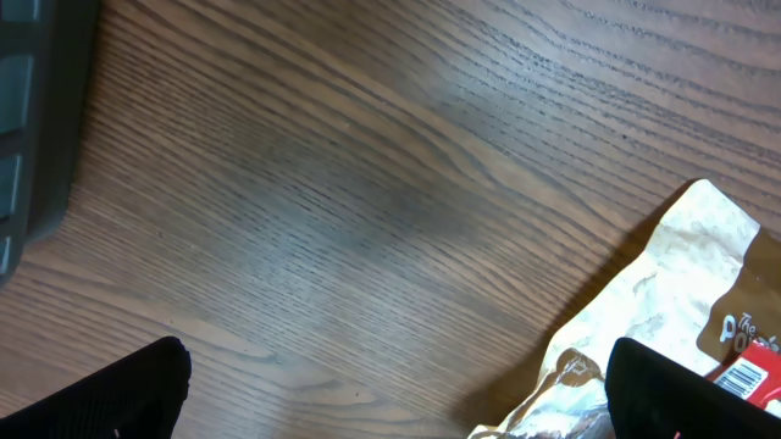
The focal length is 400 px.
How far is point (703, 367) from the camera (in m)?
0.186
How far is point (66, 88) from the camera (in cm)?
16.4
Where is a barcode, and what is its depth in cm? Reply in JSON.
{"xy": [741, 378], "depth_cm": 18.2}
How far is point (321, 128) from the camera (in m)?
0.179
